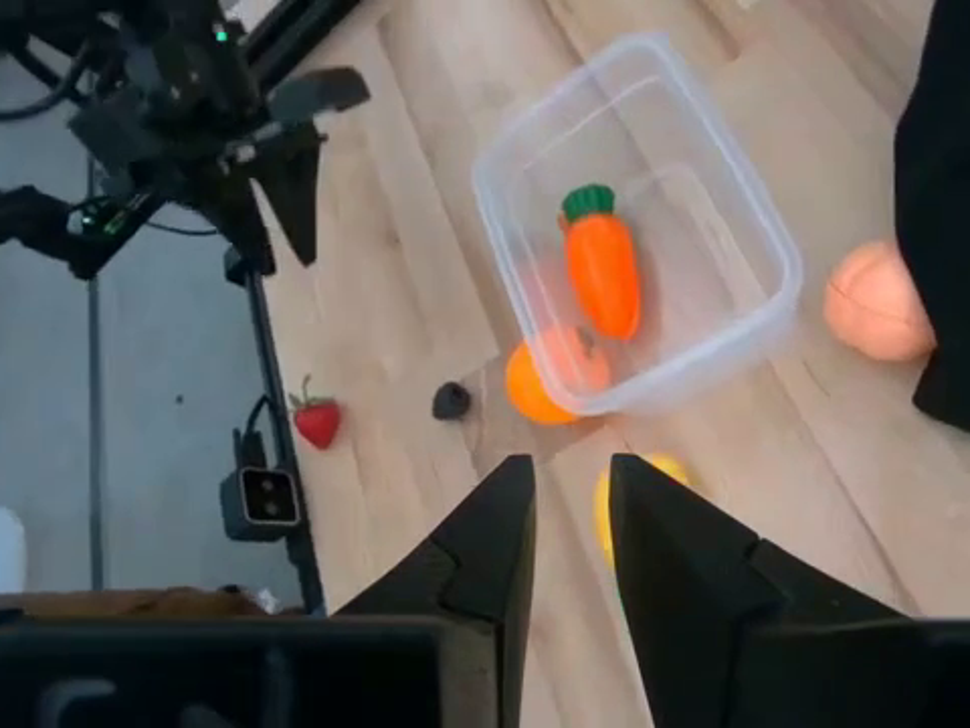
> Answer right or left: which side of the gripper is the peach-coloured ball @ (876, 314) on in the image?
Right.
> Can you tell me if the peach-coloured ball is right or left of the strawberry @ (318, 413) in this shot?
Right.
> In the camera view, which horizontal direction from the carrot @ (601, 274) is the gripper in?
Left.
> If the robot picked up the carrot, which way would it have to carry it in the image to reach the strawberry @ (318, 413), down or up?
Down.
